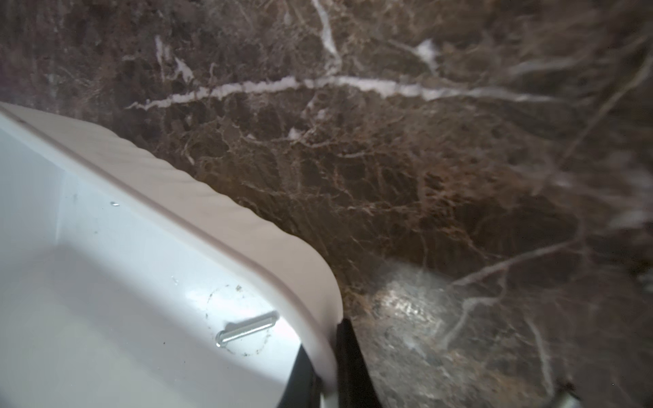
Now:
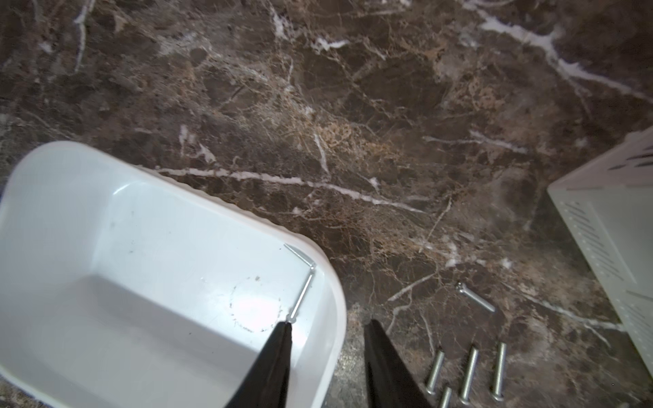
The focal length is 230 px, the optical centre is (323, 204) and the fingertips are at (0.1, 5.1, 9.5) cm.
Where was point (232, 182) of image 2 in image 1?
[214, 103]
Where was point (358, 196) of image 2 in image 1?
[393, 89]
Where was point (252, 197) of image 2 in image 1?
[237, 122]
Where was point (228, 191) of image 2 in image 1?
[212, 119]
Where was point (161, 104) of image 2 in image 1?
[134, 15]
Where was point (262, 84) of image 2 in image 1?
out of view
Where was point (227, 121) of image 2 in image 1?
[194, 11]
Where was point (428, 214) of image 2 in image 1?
[570, 102]
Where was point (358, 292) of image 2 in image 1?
[396, 264]
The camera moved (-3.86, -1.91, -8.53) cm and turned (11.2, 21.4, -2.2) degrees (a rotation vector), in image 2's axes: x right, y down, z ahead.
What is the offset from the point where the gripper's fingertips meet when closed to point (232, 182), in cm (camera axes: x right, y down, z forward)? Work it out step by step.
In image 1: (214, 103)
Lens distortion: small
Corrected for the turn = (214, 103) rotated by (-11.2, -21.4, 2.2) degrees = (99, 126)
Shift in x = 99 − 232 = -133 px
Pixels from centre = 99 − 323 = -224 px
Depth = (focal length × move right − pixels from centre × move ahead) ÷ shift = (230 × (-3.86) − (-224) × (-8.53)) ÷ (-133) = (-887.8 − 1910.72) ÷ (-133) = -2798.52 ÷ (-133) = 21.0 cm
Right of the camera = (x − centre x) × depth ÷ focal length = (232 − 323) × 21.0 ÷ 230 = -8.3 cm
Down from the camera = (y − centre y) × depth ÷ focal length = (182 − 204) × 21.0 ÷ 230 = -2.0 cm
From the fingertips = (right, down, depth) − fingertips = (-8.3, -2.0, 21.0) − (0.1, 5.1, 9.5) = (-8.4, -7.1, 11.5) cm
Is that point where the fingertips would close? no
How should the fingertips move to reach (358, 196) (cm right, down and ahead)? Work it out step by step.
In image 1: (393, 89)
Lens distortion: small
Corrected for the turn = (393, 89) rotated by (-11.2, -21.4, 2.2) degrees = (306, 145)
Shift in x = 306 − 358 = -52 px
Pixels from centre = 306 − 323 = -17 px
Depth = (focal length × move right − pixels from centre × move ahead) ÷ shift = (230 × (-3.86) − (-17) × (-8.53)) ÷ (-52) = (-887.8 − 145.01) ÷ (-52) = -1032.81 ÷ (-52) = 19.9 cm
Right of the camera = (x − centre x) × depth ÷ focal length = (358 − 323) × 19.9 ÷ 230 = 3.0 cm
Down from the camera = (y − centre y) × depth ÷ focal length = (196 − 204) × 19.9 ÷ 230 = -0.7 cm
From the fingertips = (right, down, depth) − fingertips = (3.0, -0.7, 19.9) − (0.1, 5.1, 9.5) = (2.9, -5.8, 10.4) cm
Is that point where the fingertips would close? no
